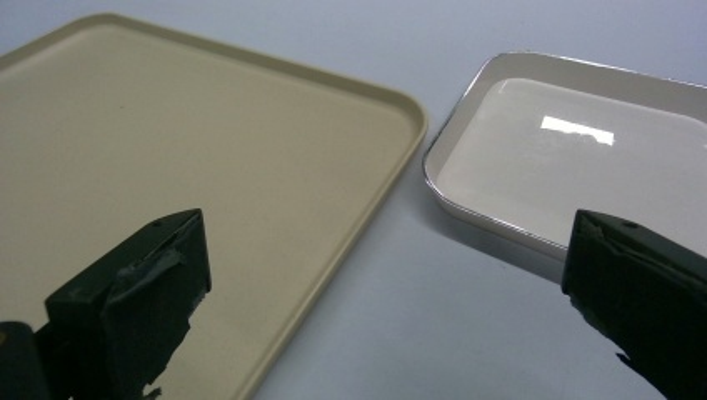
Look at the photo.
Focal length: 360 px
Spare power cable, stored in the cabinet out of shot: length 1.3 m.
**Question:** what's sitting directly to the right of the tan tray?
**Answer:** a shiny white tray

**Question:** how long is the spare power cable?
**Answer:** The spare power cable is 1.3 m long.

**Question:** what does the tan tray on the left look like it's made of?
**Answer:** It looks like matte plastic.

**Question:** how far away is pixel (254,357) from the camera in this shot
A rough figure will do.
**Answer:** ~15 cm

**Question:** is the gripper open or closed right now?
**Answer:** open

